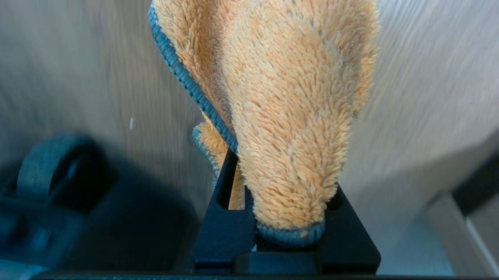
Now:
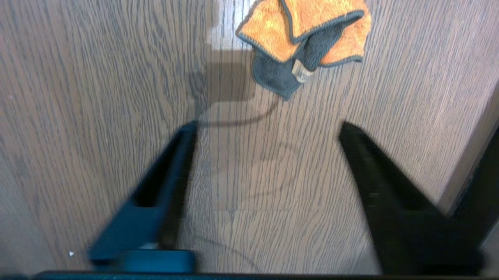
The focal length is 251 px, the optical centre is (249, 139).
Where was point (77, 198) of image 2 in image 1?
[144, 70]
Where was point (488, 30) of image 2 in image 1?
out of view
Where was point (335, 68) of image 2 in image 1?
out of view
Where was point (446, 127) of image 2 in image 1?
out of view
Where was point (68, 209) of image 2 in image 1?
[134, 80]
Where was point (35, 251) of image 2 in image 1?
[102, 116]
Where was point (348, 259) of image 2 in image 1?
[375, 181]
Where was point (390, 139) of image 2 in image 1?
[463, 60]
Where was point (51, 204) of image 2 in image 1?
[120, 72]
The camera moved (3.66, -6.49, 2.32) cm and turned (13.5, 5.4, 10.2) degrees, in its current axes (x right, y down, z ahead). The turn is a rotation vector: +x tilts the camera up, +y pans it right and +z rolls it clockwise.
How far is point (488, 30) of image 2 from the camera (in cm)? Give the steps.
Match in image 1: out of view, so can't triangulate
Depth ~ 27.7 cm
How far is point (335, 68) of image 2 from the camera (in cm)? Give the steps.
Match in image 1: out of view, so can't triangulate
Depth ~ 28.4 cm
